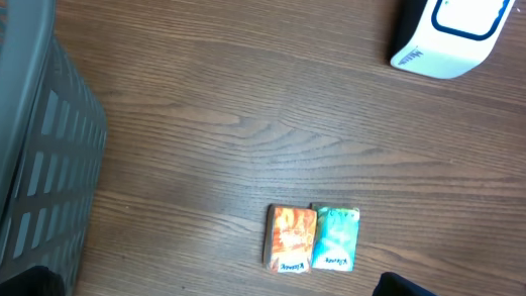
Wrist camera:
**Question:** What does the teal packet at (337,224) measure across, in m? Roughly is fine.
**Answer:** It's about 0.05 m across.

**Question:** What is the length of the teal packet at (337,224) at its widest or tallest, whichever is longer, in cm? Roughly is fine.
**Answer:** I'd guess 7 cm.

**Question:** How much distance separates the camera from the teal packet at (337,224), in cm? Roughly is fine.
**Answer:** 38 cm.

